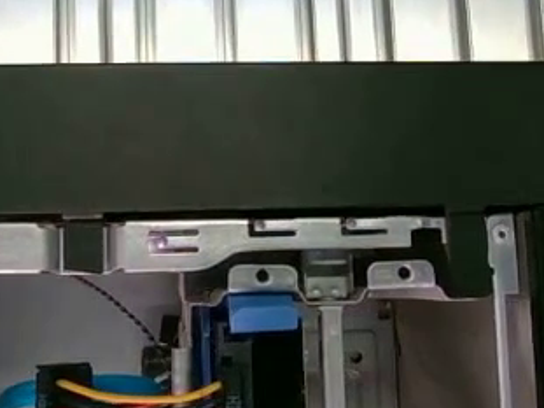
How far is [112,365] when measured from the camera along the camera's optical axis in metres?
0.32

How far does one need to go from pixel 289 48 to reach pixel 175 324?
0.482ft

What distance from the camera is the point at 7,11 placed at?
33.1cm

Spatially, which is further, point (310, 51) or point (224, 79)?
point (310, 51)

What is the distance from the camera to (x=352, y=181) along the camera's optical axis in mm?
163

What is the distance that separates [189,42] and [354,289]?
0.665 feet

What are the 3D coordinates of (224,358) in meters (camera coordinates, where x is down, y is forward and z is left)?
(0.039, 0.173, 0.012)

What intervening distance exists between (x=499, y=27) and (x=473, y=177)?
8.82 inches

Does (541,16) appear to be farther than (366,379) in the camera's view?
Yes

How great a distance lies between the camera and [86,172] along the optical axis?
0.509 ft

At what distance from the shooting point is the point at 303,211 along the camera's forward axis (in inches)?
6.38

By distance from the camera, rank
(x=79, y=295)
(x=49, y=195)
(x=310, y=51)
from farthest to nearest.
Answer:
(x=310, y=51)
(x=79, y=295)
(x=49, y=195)

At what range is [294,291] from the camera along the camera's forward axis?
0.569ft

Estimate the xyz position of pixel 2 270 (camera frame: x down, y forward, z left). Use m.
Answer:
(0.015, 0.154, 0.062)

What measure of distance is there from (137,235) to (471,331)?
0.12m

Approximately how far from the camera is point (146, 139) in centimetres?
15.8

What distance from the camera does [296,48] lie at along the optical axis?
0.35 metres

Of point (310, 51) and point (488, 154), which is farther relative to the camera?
point (310, 51)

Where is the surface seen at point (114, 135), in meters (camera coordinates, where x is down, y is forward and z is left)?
(-0.016, 0.157, 0.036)

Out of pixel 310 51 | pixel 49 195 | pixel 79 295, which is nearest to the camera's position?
pixel 49 195

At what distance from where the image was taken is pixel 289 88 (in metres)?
0.16

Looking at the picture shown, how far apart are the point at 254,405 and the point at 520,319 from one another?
0.221 ft

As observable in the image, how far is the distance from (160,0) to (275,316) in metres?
0.22
